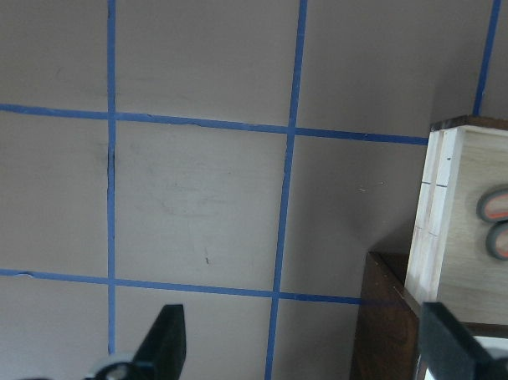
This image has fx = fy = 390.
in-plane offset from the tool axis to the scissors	10 in right, then 1 in up
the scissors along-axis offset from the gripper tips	11 in
